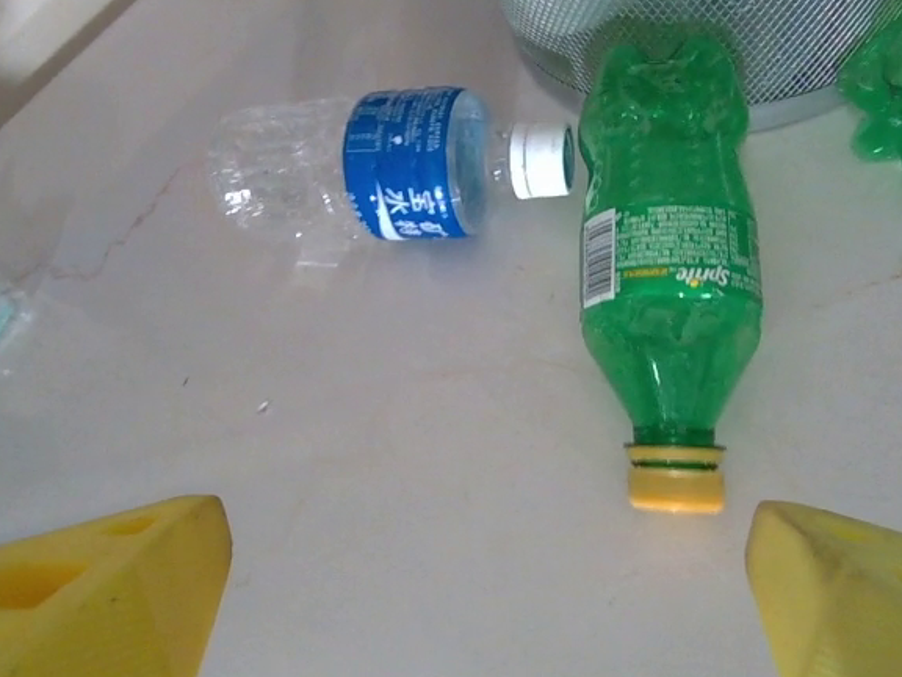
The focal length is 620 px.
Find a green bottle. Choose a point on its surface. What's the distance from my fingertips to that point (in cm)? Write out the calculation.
Where the fingertips would meet: pixel (489, 528), depth ≈ 9.4 cm
Green bottle: pixel (669, 245), depth ≈ 19.0 cm
Ahead = object depth - fingertip depth = 19.0 - 9.4 = 9.6 cm
Right of the fingertips ≈ 5.7 cm
Down from the fingertips ≈ -5.3 cm
Straight-line distance = √(ahead² + right² + down²) = √(9.6² + 5.7² + (-5.3)²) = 12.4 cm
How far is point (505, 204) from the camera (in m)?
0.288
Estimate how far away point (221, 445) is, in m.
0.272
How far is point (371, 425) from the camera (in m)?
0.255
